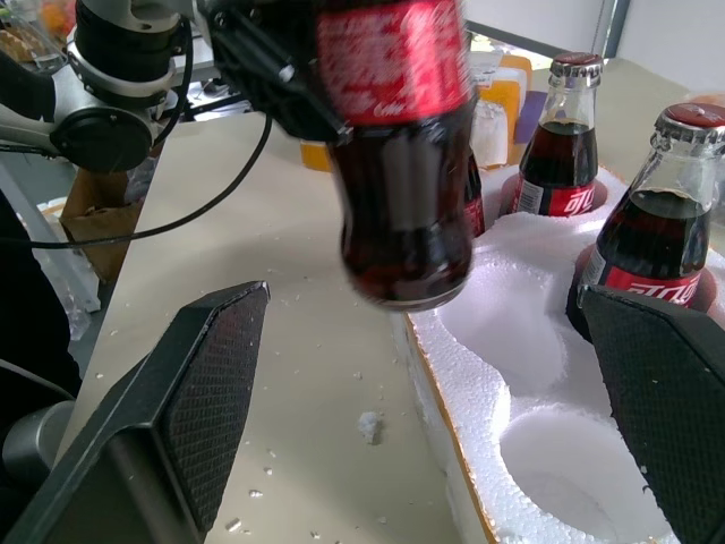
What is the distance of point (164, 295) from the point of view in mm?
413

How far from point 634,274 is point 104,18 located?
327 mm

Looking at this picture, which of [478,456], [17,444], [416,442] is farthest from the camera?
[17,444]

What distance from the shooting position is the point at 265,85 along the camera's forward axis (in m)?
0.149

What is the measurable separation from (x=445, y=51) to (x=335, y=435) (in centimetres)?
23.2

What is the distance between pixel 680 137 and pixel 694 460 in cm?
16.8

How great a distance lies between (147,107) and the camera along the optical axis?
1.040 ft

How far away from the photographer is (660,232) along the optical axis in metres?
0.206

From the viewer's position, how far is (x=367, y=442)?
0.282 metres

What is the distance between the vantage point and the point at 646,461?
0.076 meters

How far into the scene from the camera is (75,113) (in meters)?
0.301

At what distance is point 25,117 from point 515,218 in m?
0.340

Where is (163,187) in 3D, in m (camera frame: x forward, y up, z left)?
(0.577, 0.109, 0.251)

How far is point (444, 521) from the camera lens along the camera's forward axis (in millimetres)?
241

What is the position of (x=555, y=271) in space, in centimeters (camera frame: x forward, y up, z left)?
(25.7, 0.0, -11.5)

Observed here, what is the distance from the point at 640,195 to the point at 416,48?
0.451 ft

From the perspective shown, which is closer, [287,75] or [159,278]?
[287,75]

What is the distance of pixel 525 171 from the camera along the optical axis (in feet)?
0.962

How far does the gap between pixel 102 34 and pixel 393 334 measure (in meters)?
0.274

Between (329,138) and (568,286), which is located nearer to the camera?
(329,138)

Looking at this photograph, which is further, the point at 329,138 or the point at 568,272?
the point at 568,272

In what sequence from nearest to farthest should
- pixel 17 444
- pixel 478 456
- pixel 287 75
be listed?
pixel 287 75, pixel 478 456, pixel 17 444

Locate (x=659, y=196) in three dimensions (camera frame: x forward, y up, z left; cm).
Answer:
(20.0, 3.4, -13.7)
